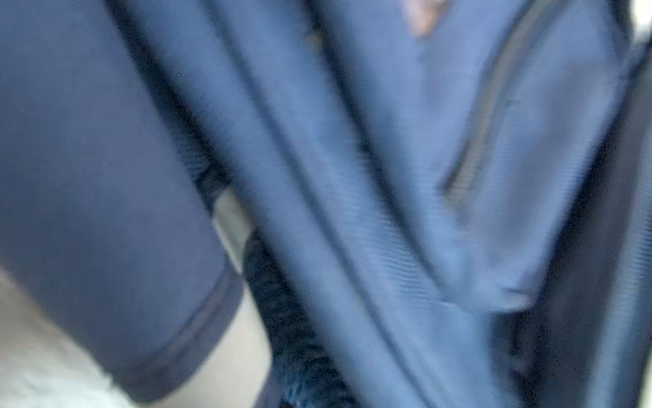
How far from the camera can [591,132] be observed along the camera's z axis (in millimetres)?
155

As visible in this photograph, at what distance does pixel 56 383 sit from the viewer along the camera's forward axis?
0.104 meters

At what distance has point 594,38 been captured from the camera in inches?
6.44

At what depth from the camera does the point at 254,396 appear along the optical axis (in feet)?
0.265
